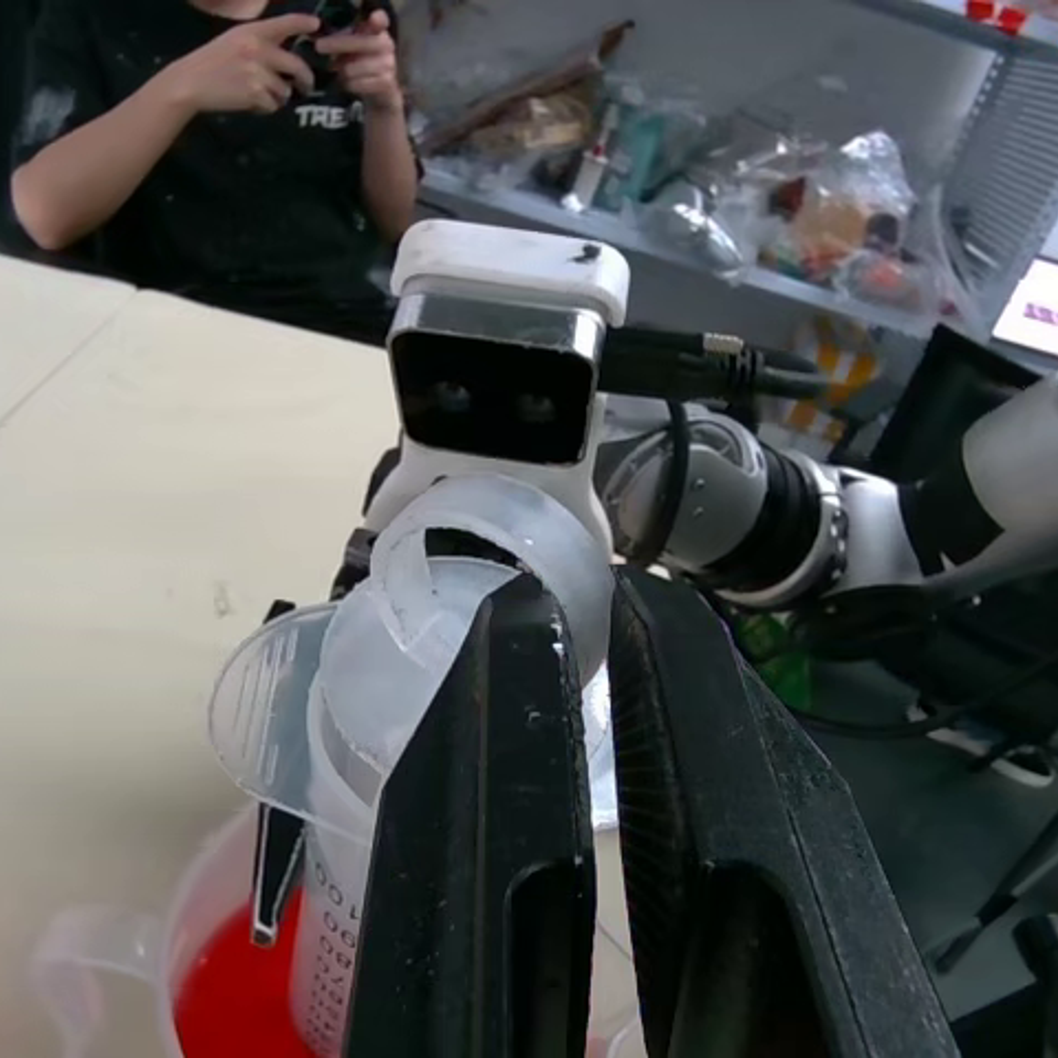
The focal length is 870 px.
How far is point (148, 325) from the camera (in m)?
0.62
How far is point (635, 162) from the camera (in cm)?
142.8
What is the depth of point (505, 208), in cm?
140.3
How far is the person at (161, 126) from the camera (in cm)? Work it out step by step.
Real size ≈ 43.7 cm
Endpoints: (22, 98), (419, 179)
Size in the image = √((419 - 22)² + (179 - 98)²) = 405 px
Distance from the camera = focal length · real size / size in the image = 870 · 43.7 / 405 = 93.9 cm
